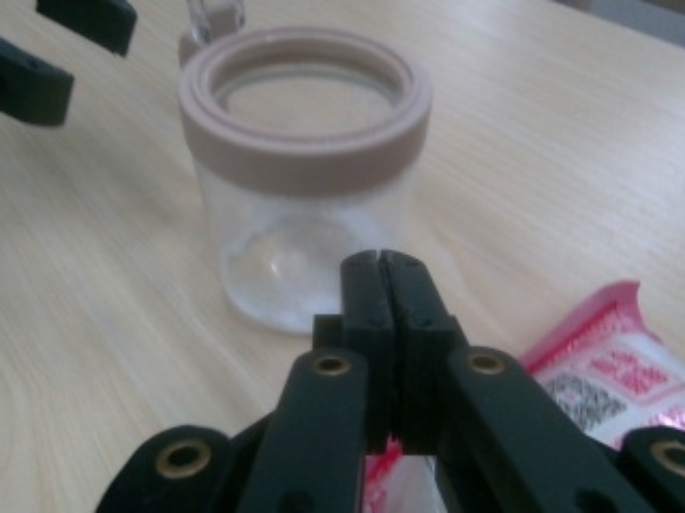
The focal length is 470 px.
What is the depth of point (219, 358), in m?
0.18
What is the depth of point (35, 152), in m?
0.26
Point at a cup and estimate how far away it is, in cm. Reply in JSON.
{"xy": [307, 101], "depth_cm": 30.4}
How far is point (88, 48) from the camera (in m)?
0.34
